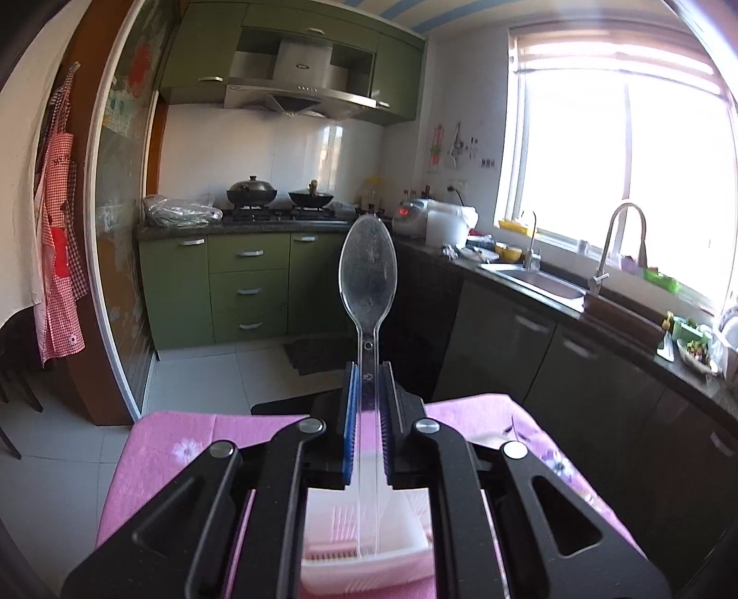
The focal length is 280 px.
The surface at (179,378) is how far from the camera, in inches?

It's roughly 51.3 in from the lens.

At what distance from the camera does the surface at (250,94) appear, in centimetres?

The depth is 125.0 cm.

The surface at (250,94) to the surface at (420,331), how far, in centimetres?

Somewhere around 166.3 cm.

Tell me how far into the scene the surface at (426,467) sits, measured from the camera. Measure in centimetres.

The surface at (426,467) sits about 6.7 cm away.

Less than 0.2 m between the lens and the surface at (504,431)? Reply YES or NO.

NO

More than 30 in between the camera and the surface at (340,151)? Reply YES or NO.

YES

